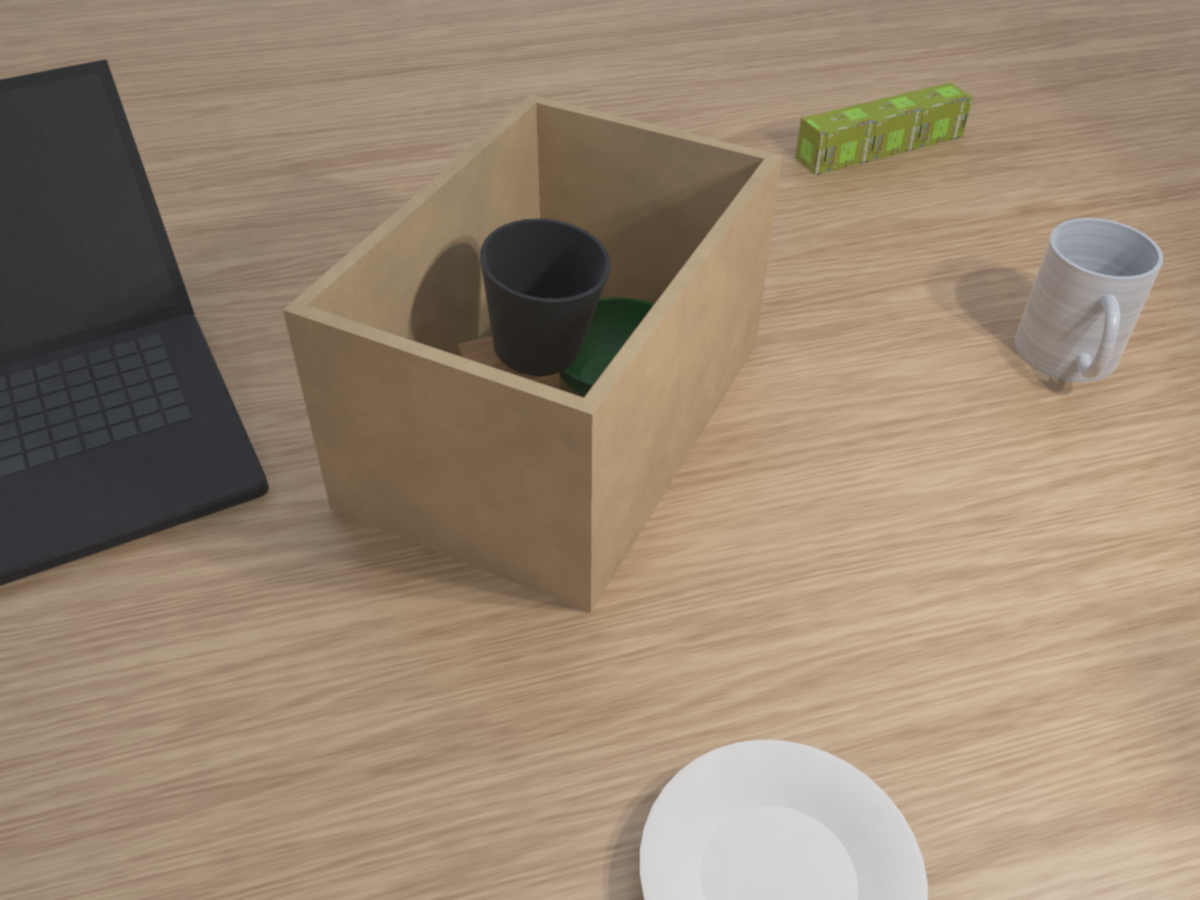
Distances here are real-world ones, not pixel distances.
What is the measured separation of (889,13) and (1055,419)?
2.421ft

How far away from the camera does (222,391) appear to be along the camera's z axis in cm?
82.4

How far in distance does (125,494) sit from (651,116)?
0.678 m

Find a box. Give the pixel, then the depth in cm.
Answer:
(882, 127), 107.7 cm

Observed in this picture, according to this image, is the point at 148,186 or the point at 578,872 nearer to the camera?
the point at 578,872

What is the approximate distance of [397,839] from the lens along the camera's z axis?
1.924 ft

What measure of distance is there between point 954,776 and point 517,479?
0.298m

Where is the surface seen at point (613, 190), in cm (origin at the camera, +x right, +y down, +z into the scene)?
(1.0, -19.8, 84.2)

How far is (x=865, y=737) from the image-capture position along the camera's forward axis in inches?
24.93

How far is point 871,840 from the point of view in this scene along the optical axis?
0.577 metres

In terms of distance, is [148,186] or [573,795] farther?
[148,186]

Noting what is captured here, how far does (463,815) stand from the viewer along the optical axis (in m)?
0.597

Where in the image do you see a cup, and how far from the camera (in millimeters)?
(546, 274), 778 millimeters

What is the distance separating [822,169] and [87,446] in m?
0.708

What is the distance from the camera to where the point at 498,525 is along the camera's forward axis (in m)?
0.679

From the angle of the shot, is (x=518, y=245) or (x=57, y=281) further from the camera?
(x=57, y=281)

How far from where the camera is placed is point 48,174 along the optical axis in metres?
0.834

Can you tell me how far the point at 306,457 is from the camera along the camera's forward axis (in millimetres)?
792

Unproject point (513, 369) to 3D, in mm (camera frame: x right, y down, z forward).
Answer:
(-60, -56, 765)
